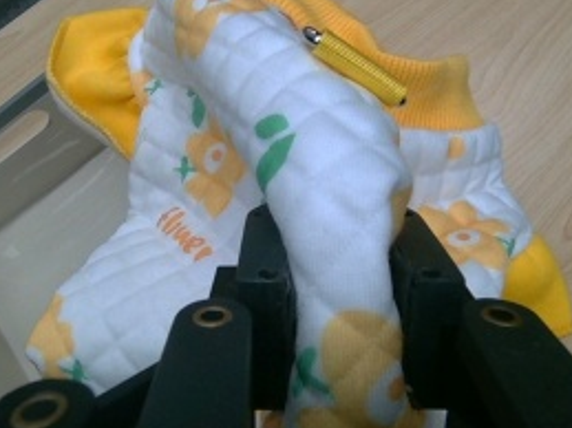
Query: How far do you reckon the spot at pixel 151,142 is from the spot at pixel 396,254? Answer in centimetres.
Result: 9.8 cm
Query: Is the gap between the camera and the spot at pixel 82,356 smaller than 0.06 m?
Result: nope
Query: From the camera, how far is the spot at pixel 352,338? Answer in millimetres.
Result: 80 mm
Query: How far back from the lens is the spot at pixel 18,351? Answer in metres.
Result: 0.337 m
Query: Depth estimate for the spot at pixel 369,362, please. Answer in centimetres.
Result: 7.9 cm
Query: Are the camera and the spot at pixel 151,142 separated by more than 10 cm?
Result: yep
